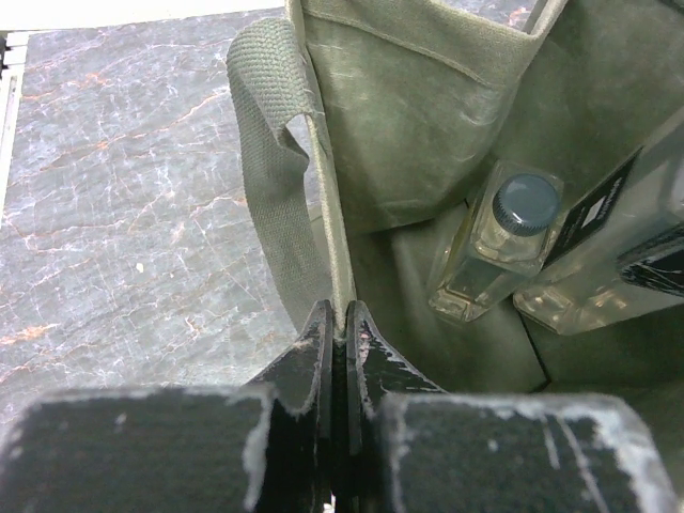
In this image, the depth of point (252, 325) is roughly 39.4 centimetres.
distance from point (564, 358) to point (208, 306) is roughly 31.7 centimetres
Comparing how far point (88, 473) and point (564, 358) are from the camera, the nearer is point (88, 473).
